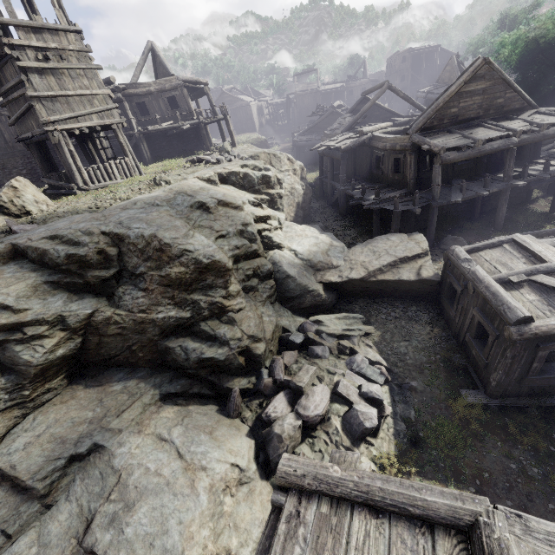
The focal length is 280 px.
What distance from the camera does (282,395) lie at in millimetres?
8516

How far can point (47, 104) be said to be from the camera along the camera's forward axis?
12188mm

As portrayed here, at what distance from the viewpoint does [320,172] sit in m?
24.8

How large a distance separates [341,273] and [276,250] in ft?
10.8

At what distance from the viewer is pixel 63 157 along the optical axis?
13016 millimetres

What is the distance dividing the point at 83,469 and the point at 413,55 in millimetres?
67452

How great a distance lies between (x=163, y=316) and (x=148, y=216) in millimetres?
3325

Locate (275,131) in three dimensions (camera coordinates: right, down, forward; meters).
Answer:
(-0.46, -30.69, 58.28)

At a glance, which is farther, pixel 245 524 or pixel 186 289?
pixel 186 289

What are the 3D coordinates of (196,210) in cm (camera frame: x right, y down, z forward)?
(-314, -260, 1073)

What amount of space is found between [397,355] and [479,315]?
122 inches

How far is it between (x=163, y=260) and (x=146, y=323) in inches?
77.1

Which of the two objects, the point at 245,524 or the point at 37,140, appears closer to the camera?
the point at 245,524

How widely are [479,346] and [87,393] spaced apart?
12.3 m

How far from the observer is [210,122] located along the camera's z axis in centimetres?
2278

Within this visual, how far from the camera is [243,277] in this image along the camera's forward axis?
34.8ft

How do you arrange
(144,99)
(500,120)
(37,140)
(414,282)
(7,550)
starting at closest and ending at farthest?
(7,550) → (414,282) → (37,140) → (500,120) → (144,99)

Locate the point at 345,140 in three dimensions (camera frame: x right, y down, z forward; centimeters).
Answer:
(522, -1055, 2130)

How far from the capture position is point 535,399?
26.8ft

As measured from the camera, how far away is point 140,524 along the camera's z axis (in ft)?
19.1

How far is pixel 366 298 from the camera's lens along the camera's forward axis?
1346cm

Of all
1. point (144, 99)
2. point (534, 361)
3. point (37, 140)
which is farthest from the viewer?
point (144, 99)

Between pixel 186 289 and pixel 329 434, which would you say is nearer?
pixel 329 434
